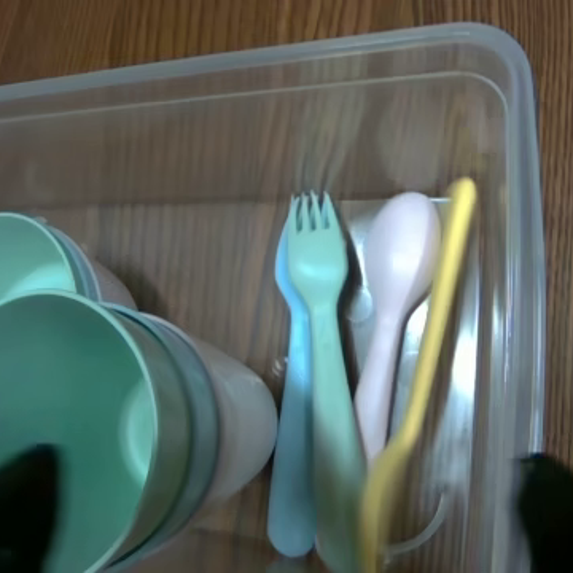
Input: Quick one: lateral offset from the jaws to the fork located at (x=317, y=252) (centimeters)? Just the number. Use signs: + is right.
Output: +1.1
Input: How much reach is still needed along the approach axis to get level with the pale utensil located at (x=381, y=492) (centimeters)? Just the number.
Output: 7.2
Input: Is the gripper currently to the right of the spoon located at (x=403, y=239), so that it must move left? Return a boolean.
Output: False
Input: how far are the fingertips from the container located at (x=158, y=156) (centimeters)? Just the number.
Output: 17.7
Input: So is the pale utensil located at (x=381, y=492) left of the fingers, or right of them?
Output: right
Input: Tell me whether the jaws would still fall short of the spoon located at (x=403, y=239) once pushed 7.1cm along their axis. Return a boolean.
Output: True
